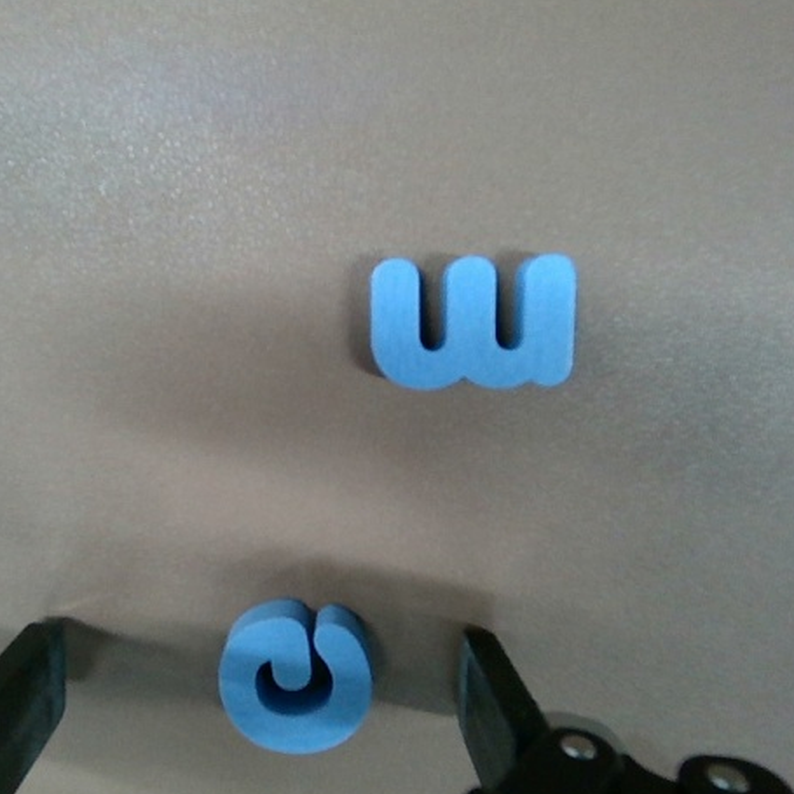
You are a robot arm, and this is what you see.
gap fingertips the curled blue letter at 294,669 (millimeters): 28
